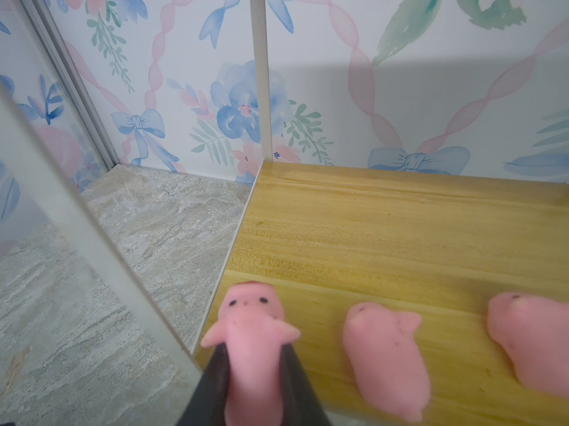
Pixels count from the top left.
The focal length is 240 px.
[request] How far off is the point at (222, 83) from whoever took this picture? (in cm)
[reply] 42.2cm
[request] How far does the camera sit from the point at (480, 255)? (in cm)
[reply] 18.3cm
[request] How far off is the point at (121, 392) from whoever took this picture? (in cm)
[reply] 24.2cm
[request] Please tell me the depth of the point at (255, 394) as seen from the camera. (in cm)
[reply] 7.4cm
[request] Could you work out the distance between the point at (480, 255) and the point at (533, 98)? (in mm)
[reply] 305mm
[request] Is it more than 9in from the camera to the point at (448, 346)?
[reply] nope
